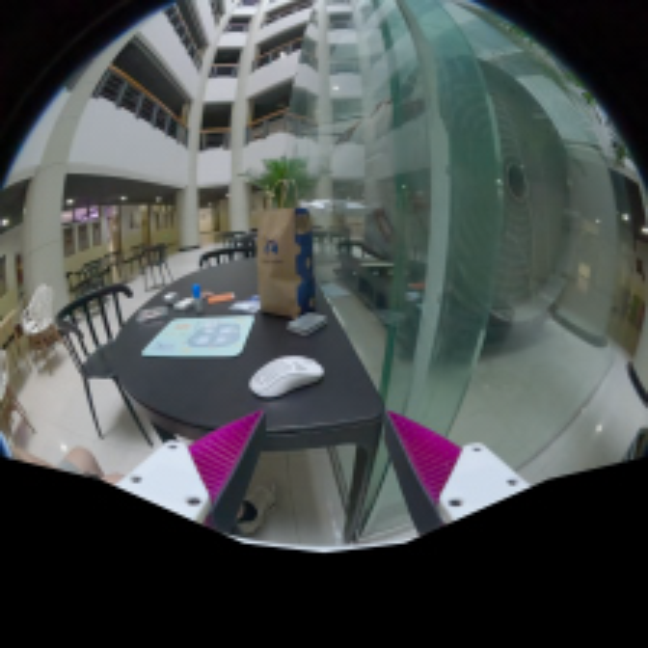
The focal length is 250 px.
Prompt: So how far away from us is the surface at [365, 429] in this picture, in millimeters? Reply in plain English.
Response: Seen from the camera, the surface at [365, 429] lies at a depth of 351 millimeters.

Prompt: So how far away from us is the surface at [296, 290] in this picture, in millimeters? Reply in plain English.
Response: Seen from the camera, the surface at [296, 290] lies at a depth of 654 millimeters.

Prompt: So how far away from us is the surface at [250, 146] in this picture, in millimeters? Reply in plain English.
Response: Seen from the camera, the surface at [250, 146] lies at a depth of 6102 millimeters.

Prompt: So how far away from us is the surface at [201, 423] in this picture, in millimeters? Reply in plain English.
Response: Seen from the camera, the surface at [201, 423] lies at a depth of 322 millimeters.

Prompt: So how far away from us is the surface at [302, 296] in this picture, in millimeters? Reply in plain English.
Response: Seen from the camera, the surface at [302, 296] lies at a depth of 671 millimeters.

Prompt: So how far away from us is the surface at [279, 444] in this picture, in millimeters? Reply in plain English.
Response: Seen from the camera, the surface at [279, 444] lies at a depth of 324 millimeters.

